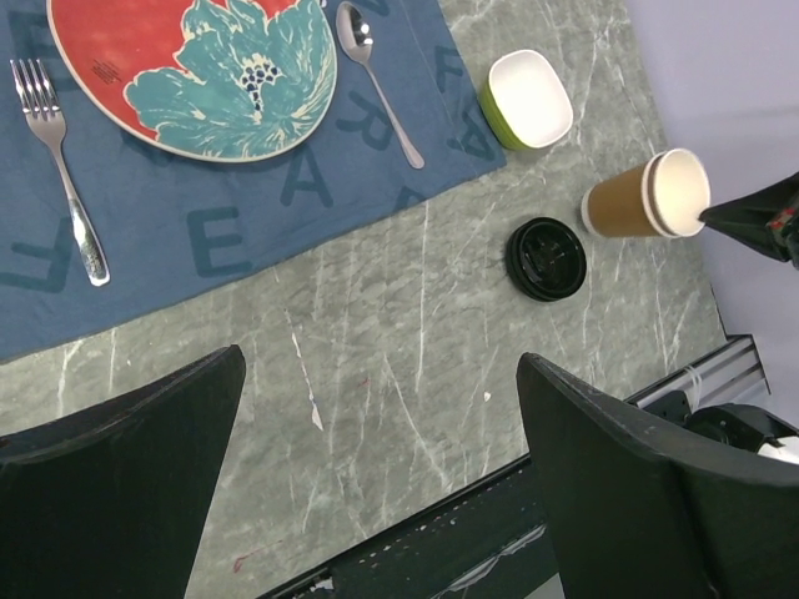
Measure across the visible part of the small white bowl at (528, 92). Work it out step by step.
True span: about 10.4 cm
Edges: (509, 55), (553, 143)
Span in pixels = sqrt((553 - 509)^2 + (143 - 55)^2) = 98 px
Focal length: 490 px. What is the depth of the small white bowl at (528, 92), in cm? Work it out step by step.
Distance = focal length * true span / span in pixels = 490 * 10.4 / 98 = 52.0 cm
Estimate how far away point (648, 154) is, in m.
0.673
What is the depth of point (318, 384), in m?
0.423
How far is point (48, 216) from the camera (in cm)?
34.5
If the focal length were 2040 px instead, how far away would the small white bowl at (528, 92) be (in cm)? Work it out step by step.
Distance = focal length * true span / span in pixels = 2040 * 10.4 / 98 = 216.5 cm
